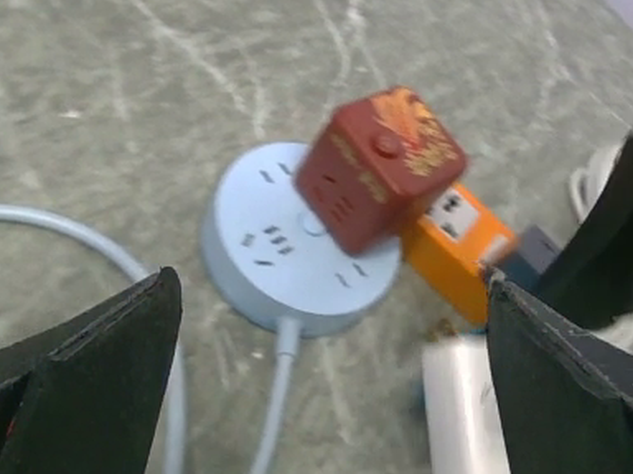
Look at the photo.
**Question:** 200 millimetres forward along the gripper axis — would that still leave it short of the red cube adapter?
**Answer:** No

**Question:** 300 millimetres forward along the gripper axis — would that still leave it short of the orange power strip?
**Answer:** No

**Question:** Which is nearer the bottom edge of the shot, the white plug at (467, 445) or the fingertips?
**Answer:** The white plug at (467, 445)

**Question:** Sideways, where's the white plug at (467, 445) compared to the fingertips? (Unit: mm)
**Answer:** Right 45 millimetres

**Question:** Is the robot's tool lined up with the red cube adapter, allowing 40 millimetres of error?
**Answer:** No

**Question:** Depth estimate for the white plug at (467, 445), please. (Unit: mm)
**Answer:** 227 millimetres

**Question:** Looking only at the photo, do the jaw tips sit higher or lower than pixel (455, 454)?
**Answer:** Higher

